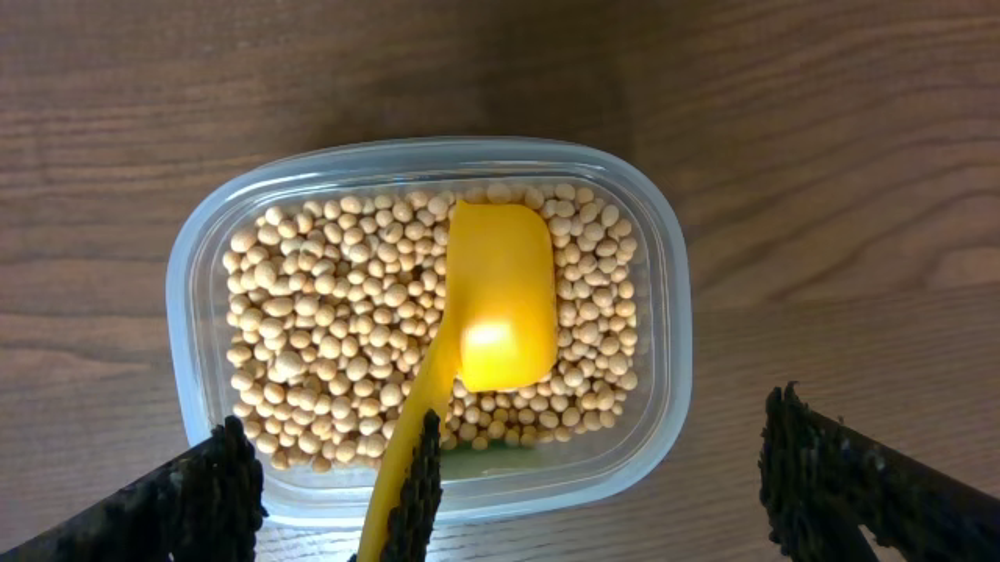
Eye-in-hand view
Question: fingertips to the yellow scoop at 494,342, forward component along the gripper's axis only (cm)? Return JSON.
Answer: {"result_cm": 5.7}

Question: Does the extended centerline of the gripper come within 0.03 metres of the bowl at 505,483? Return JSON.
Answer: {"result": false}

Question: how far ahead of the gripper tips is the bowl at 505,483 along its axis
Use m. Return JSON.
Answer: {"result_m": 0.051}

